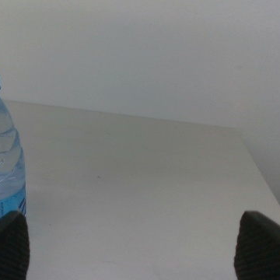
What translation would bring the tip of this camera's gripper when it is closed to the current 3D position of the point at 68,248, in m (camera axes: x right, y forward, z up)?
(-0.067, 0.218, -0.073)

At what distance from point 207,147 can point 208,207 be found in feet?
0.524

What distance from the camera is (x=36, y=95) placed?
0.640 meters

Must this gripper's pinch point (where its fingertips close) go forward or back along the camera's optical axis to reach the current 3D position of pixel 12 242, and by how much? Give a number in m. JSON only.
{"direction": "back", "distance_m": 0.021}

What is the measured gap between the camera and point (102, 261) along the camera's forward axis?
1.084 ft

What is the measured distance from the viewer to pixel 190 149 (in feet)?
1.840

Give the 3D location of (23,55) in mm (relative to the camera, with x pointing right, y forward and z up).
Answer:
(-203, 606, 148)

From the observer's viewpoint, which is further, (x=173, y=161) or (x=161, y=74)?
(x=161, y=74)

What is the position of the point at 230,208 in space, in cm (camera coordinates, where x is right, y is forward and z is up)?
(11.0, 43.9, -8.3)

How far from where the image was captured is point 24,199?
0.320 m

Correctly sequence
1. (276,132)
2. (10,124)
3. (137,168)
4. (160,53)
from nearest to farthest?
(10,124) < (137,168) < (160,53) < (276,132)

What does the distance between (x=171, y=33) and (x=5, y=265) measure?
21.47 inches

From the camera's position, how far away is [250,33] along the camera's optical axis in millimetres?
590

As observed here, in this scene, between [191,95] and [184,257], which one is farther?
[191,95]

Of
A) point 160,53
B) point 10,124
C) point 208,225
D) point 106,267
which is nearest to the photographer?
point 10,124

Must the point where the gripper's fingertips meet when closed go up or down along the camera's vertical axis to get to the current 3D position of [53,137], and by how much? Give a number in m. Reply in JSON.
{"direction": "up", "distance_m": 0.035}

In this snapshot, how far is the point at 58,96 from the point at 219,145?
29.9 cm

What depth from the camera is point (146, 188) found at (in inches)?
17.57

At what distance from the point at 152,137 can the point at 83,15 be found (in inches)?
9.05

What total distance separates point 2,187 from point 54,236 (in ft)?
0.287

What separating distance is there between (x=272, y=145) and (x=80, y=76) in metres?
0.380

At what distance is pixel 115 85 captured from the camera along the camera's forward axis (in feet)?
2.067

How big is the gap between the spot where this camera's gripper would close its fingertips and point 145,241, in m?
0.254

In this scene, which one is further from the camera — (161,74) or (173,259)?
(161,74)

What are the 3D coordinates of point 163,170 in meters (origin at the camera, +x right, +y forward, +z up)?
(0.033, 0.490, -0.043)

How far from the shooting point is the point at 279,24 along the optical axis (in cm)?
58.3

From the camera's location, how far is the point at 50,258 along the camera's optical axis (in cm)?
32.1
